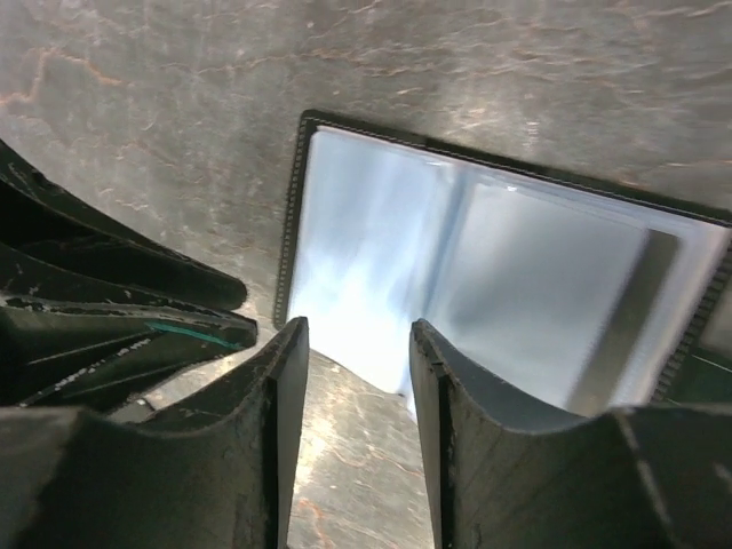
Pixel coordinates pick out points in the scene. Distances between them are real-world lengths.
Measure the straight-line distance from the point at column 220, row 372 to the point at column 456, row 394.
20.0 cm
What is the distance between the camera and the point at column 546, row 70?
Looks like 14.1 cm.
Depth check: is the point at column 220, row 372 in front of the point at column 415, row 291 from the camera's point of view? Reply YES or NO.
NO
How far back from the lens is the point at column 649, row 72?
The camera is 12.8 cm from the point at column 649, row 72.
